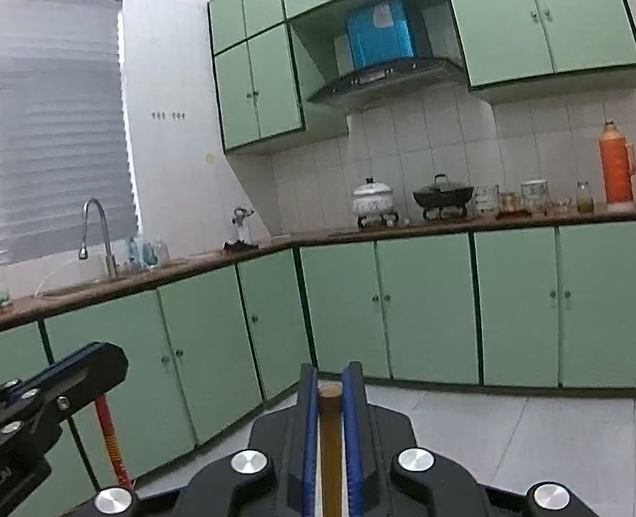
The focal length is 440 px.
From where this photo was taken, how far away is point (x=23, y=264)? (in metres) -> 1.61 meters
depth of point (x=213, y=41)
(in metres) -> 2.50 meters
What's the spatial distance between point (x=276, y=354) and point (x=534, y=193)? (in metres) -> 1.40 meters
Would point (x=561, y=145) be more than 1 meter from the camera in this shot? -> yes
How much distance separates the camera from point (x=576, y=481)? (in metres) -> 1.08 meters
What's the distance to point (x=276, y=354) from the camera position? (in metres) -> 2.12 meters
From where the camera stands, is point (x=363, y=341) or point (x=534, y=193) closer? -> point (x=534, y=193)
